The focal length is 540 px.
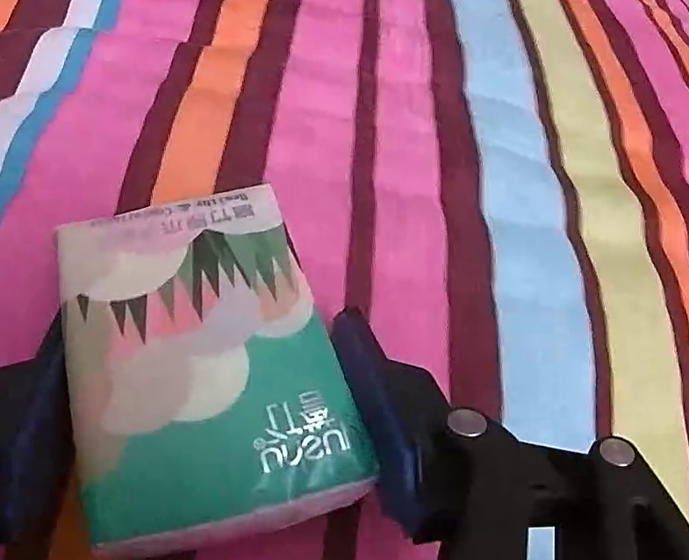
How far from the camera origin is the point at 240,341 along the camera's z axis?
101mm

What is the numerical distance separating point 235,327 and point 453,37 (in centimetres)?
16.7

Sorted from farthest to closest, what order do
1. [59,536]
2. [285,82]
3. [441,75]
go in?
[441,75]
[285,82]
[59,536]

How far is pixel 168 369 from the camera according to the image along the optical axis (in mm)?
95

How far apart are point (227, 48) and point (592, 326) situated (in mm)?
153

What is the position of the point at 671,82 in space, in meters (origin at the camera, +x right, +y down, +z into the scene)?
(0.190, -0.095, 0.246)

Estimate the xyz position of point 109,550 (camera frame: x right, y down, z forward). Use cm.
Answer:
(-3.7, 5.0, 8.0)

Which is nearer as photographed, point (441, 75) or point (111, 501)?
point (111, 501)

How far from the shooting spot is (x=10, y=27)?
0.16 m

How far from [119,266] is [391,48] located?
0.462 feet

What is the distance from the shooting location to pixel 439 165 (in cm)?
16.7

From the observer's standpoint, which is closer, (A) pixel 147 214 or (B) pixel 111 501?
(B) pixel 111 501

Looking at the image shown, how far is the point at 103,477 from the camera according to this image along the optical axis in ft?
0.27

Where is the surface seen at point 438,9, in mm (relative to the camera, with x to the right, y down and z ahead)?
(47, -117, 219)

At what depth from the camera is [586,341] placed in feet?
0.48

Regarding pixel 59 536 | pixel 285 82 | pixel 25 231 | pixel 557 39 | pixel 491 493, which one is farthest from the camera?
pixel 557 39

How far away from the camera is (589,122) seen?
0.20 m

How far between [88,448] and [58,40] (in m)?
0.15

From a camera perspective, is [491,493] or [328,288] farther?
[328,288]

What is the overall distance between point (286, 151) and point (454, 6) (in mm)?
129

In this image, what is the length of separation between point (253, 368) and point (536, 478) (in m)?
0.06

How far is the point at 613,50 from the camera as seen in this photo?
24.4 cm

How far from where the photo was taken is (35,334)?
4.40 inches
